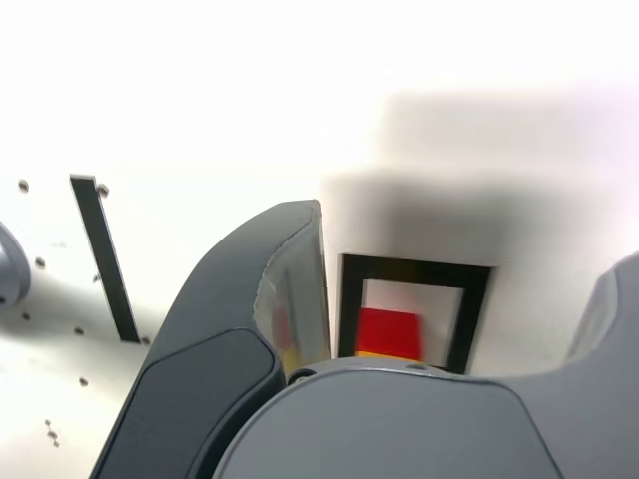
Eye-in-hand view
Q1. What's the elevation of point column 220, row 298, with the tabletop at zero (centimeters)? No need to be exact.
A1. Approximately 16cm.

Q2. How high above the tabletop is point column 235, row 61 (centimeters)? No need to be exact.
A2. Approximately 0cm.

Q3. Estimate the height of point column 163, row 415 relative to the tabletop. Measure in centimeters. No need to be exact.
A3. Approximately 19cm.

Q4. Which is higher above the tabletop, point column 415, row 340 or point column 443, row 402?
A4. Point column 443, row 402.

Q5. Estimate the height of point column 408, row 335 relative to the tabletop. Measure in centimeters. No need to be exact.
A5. Approximately 2cm.

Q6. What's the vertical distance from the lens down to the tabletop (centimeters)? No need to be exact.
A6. Approximately 22cm.

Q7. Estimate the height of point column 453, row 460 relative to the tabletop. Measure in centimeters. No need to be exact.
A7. Approximately 19cm.

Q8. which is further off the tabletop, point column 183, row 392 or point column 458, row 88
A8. Point column 183, row 392.

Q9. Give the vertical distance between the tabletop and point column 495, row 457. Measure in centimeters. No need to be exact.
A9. Approximately 19cm.

